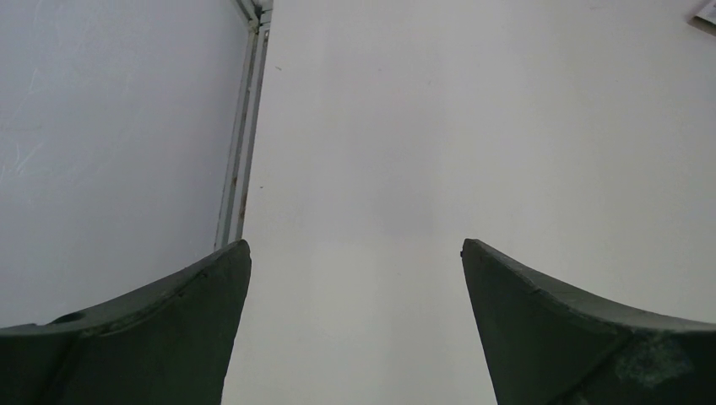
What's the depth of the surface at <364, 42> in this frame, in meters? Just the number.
0.510
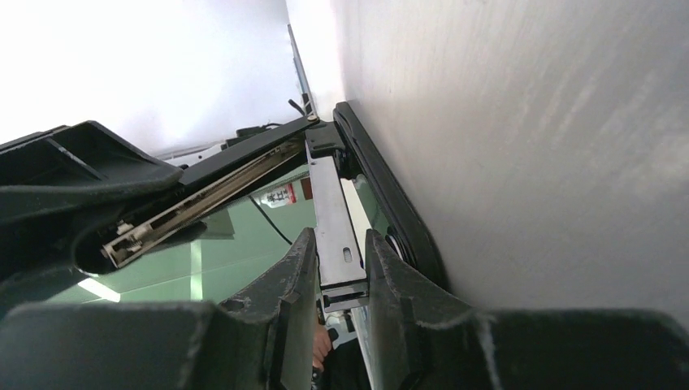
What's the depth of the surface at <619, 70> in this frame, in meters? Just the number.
0.039
